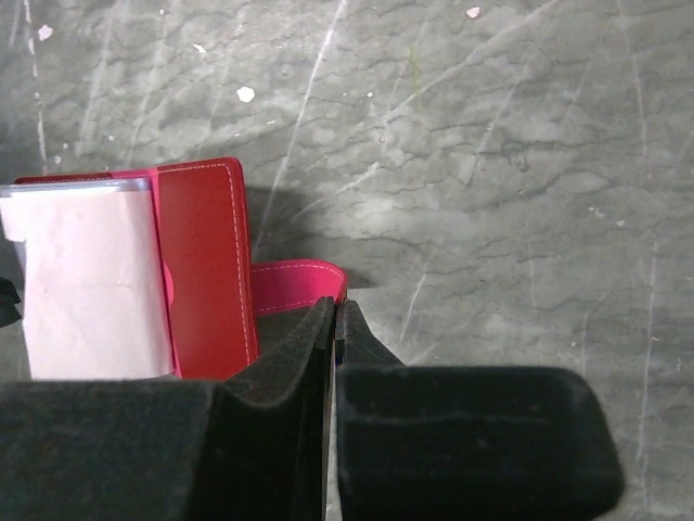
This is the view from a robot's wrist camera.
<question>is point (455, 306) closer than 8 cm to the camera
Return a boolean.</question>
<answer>False</answer>
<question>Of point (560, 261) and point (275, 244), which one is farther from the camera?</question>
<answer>point (275, 244)</answer>
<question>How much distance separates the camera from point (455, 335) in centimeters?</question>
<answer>18.1</answer>
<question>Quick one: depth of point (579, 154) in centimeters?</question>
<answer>15.7</answer>
